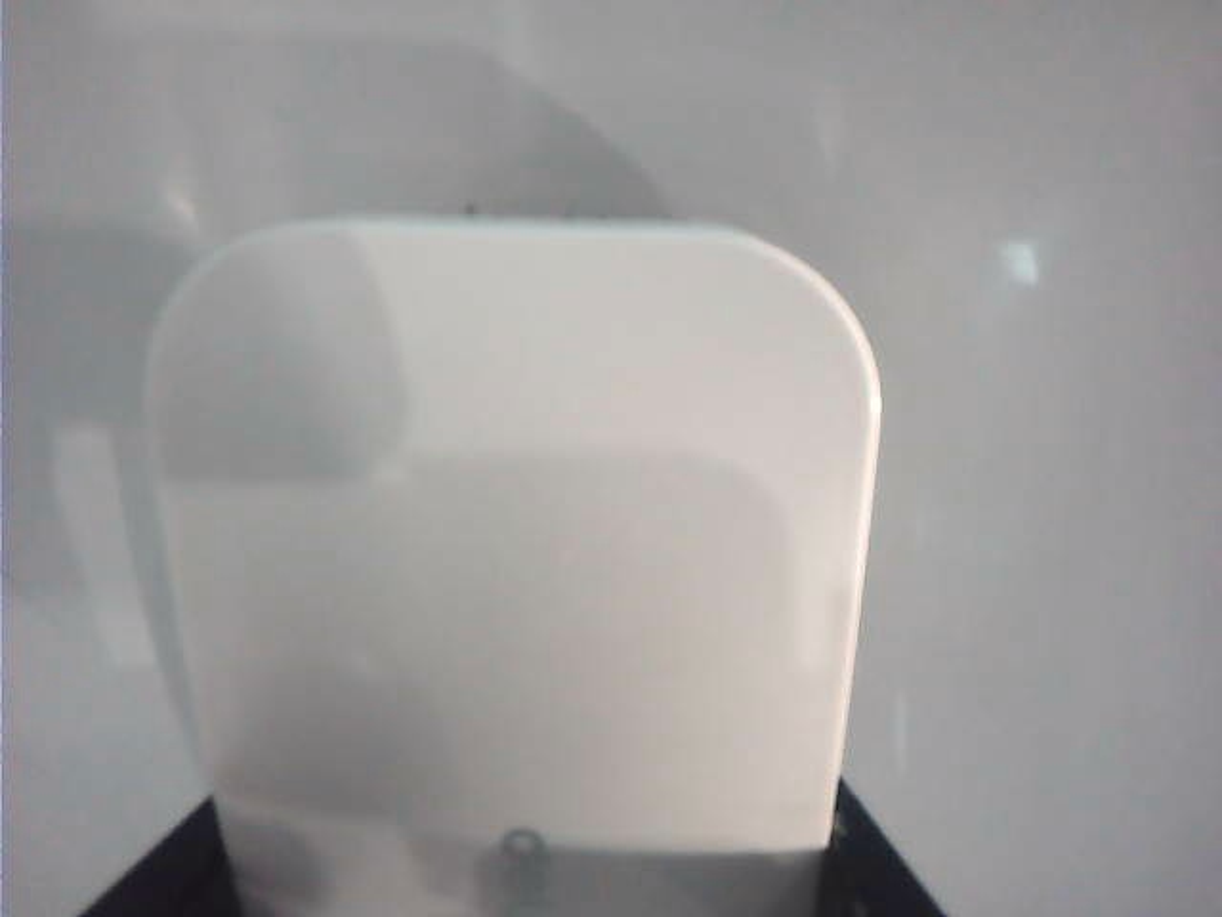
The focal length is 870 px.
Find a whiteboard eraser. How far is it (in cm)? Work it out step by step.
Location: (516, 535)
Opposite edges: (167, 568), (863, 568)
Span in pixels = 863 - 167 = 696 px
Physical span ~ 6.4 cm
Distance from the camera = focal length * physical span / span in pixels = 870 * 6.4 / 696 = 8.0 cm
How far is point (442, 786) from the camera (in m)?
0.08
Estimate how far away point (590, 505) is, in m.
0.08
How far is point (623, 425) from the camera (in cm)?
7.7
